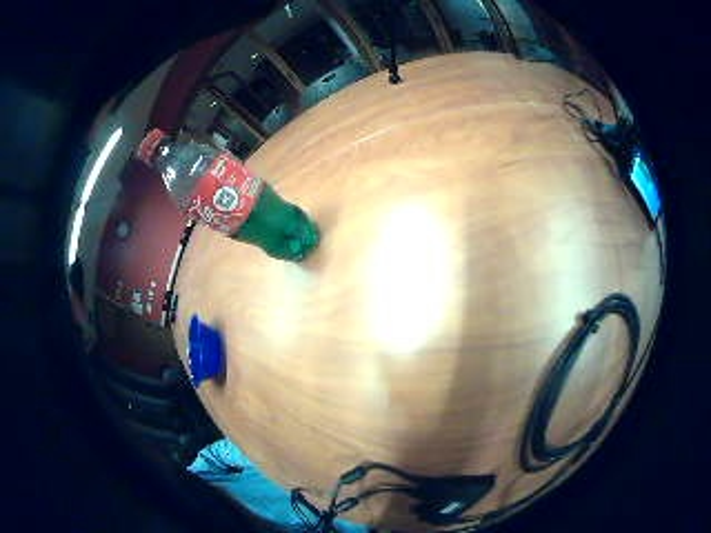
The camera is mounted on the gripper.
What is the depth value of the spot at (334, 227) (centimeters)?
20.2 cm
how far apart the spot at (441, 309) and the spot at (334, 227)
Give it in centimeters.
14.8 cm
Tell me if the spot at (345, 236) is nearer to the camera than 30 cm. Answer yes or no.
yes
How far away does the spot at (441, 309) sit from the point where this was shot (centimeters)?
11.3 cm
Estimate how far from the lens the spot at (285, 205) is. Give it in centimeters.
17.0 cm
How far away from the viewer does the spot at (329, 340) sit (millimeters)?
147 mm
